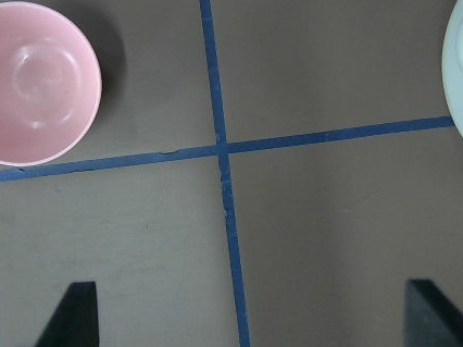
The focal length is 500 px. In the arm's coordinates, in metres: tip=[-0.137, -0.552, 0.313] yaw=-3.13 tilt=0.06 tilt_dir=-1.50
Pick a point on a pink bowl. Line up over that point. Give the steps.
Pink bowl: at (17, 71)
Where the gripper would land: (223, 156)
Gap right in the picture ≈ -0.187 m
Gap up in the picture ≈ 0.080 m
Picture right, in the arm's axes = (cos(yaw), sin(yaw)) = (cos(-3.13), sin(-3.13)) = (-1.000, -0.012)
Picture up, in the arm's axes = (-sin(yaw), cos(yaw)) = (0.012, -1.000)
Move = gap right × picture right + gap up × picture up = -0.187 × (-1.000, -0.012) + 0.080 × (0.012, -1.000) = (0.188, -0.078) m
New position = tip + move = (-0.137, -0.552) + (0.188, -0.078) = (0.051, -0.630) m
Distance to move = √(0.188² + (-0.078)²) = 0.204 m
Lined up to begin with (within 0.02 m)? 0.204 ≥ 0.02, so no
